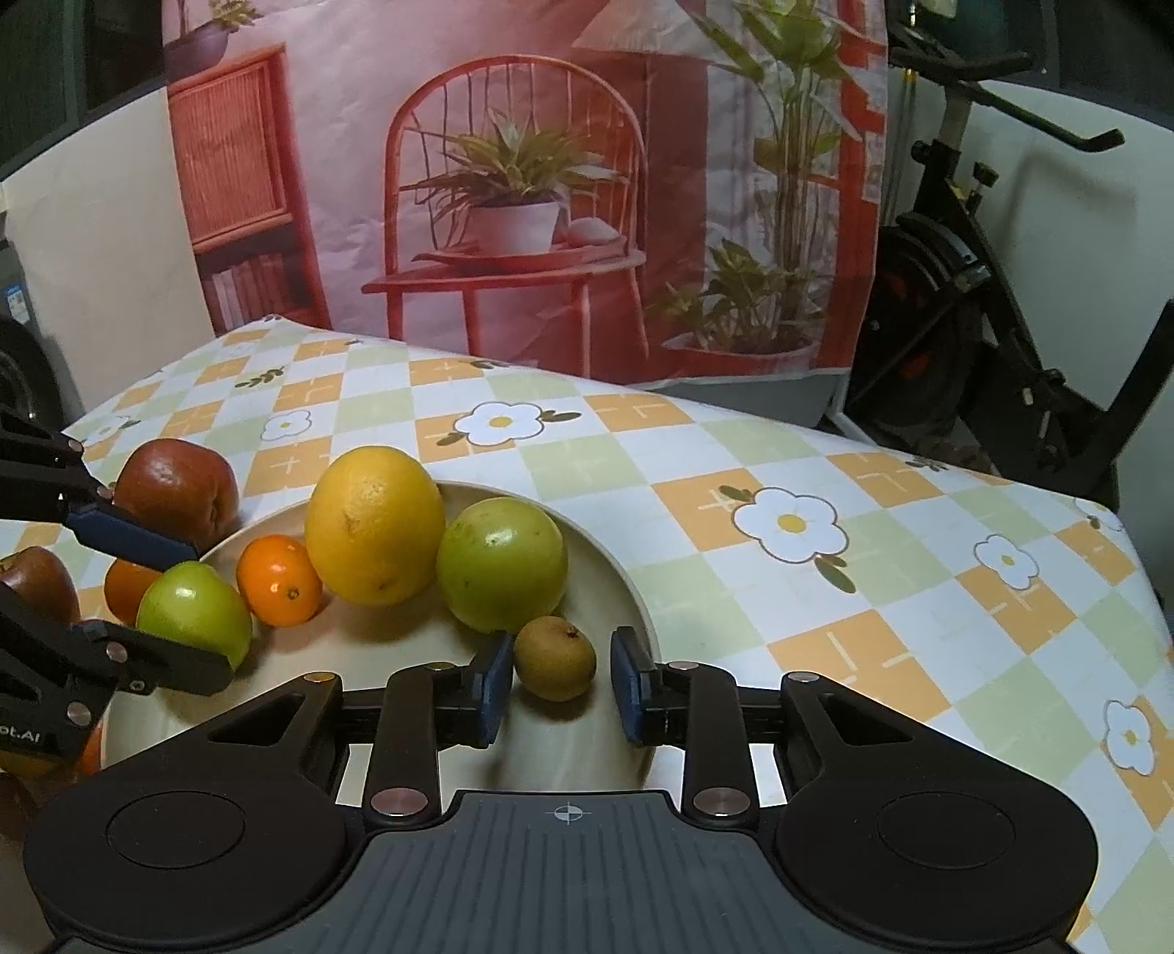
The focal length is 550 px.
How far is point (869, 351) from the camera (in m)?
1.072
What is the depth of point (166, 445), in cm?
22.0
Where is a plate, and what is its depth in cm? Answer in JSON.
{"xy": [572, 746], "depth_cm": 15.6}
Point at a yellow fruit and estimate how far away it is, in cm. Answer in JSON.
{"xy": [376, 508], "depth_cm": 18.2}
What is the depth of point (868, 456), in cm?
29.2
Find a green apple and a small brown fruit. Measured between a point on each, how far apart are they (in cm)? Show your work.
Green apple: at (503, 555), depth ≈ 17.5 cm
Small brown fruit: at (552, 654), depth ≈ 16.1 cm
Offset across the image ≈ 3.3 cm
Depth offset = 17.5 − 16.1 = 1.4 cm
Distance = √(offset across the image² + depth offset²) = √(3.3² + 1.4²) = 3.6 cm
